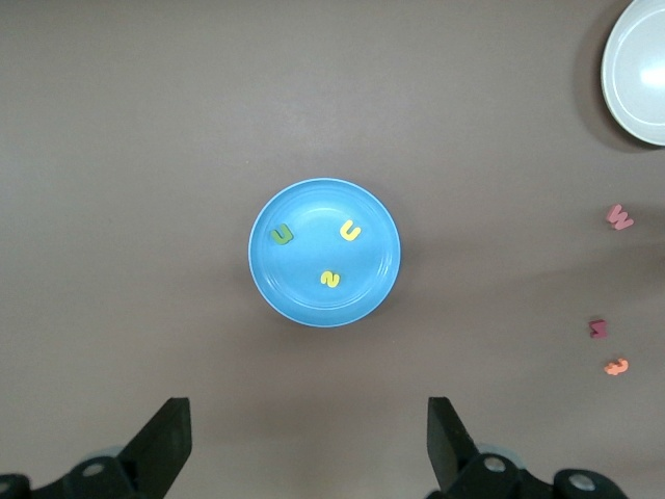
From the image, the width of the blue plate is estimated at 197 mm.
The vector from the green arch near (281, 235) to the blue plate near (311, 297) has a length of 94 mm.
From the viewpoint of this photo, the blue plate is 551 mm away.
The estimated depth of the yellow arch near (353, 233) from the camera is 534 mm.
